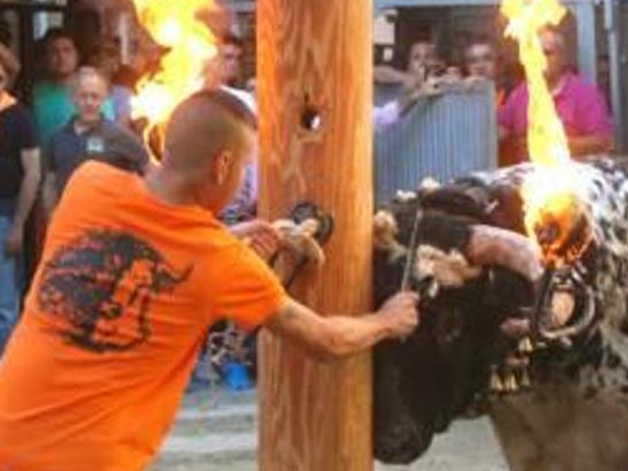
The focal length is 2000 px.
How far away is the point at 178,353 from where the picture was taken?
4.50 m

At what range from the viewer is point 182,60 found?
5.39 meters

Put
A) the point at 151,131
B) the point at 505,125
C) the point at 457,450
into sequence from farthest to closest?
the point at 505,125, the point at 457,450, the point at 151,131

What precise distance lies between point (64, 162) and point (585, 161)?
20.3ft

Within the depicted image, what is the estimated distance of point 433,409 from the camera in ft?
16.7

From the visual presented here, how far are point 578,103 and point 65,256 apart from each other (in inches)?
270

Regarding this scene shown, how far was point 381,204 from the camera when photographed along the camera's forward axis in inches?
215

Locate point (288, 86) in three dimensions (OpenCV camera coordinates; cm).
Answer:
(-6, -35, 467)

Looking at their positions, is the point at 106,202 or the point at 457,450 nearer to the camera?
the point at 106,202

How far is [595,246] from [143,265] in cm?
124

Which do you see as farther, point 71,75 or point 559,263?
point 71,75

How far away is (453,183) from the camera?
5.22 meters

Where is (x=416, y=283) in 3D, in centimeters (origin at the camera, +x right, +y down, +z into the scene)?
(25, 12, 489)

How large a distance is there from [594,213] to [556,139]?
340 millimetres

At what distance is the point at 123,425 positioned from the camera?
4466 mm

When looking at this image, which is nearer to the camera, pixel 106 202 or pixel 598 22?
pixel 106 202

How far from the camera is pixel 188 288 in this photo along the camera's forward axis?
4.44 metres

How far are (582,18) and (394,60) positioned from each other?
4.16 ft

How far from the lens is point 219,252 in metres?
4.42

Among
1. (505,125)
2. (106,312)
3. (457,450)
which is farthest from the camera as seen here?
(505,125)

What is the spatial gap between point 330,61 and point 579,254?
34.2 inches

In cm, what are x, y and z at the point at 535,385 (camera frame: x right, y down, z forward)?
(57, 39, 514)

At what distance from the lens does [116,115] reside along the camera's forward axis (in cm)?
1128
